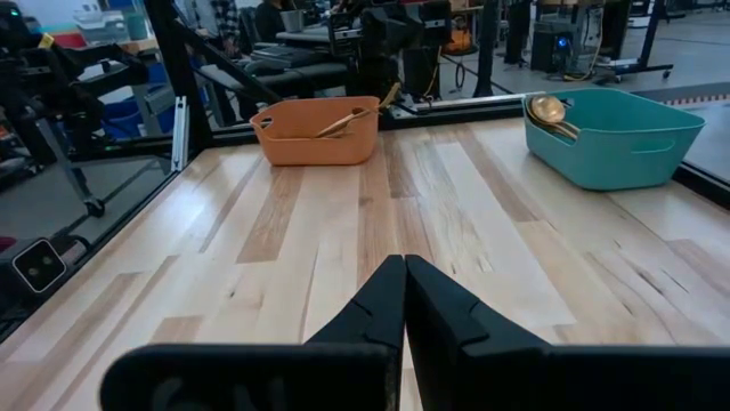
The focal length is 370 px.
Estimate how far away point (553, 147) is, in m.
0.497
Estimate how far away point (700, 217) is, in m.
0.391
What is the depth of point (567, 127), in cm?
53.7
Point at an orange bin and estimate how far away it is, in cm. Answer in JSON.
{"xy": [288, 125], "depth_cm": 70.3}
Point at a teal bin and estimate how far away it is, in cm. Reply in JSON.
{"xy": [627, 152], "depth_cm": 41.4}
